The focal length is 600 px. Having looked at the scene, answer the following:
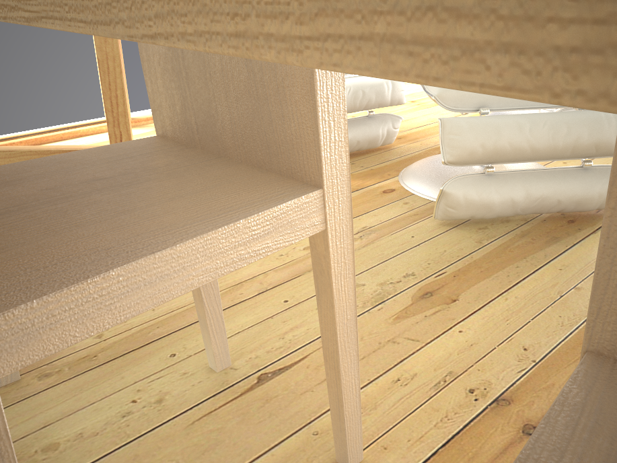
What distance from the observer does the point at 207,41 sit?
0.21 m

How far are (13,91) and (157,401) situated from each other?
1.53m

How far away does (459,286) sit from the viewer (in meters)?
1.34

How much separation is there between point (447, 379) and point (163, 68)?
69cm

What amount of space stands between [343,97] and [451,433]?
1.86 feet

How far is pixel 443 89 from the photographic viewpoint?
159 centimetres

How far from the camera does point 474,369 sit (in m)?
1.06

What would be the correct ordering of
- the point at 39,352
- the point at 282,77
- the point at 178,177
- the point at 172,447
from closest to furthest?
the point at 39,352
the point at 282,77
the point at 178,177
the point at 172,447

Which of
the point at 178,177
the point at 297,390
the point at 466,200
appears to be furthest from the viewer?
the point at 466,200

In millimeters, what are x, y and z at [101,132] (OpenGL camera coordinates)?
(-740, 354, -2120)

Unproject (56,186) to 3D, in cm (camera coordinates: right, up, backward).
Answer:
(-29, 5, -67)

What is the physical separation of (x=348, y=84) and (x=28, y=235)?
1707 mm

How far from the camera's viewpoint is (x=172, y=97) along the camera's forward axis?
2.65 ft

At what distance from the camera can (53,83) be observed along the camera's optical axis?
206 centimetres

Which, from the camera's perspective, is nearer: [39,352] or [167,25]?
[167,25]

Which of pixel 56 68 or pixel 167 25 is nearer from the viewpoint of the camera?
pixel 167 25

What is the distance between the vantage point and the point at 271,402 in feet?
3.25

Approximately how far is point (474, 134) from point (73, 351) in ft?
3.50

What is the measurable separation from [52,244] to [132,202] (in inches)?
4.4

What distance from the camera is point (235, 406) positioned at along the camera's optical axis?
986 mm

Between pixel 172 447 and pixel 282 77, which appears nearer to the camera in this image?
pixel 282 77

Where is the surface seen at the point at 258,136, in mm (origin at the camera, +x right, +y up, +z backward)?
(-58, 111, -698)

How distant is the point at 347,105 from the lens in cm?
212
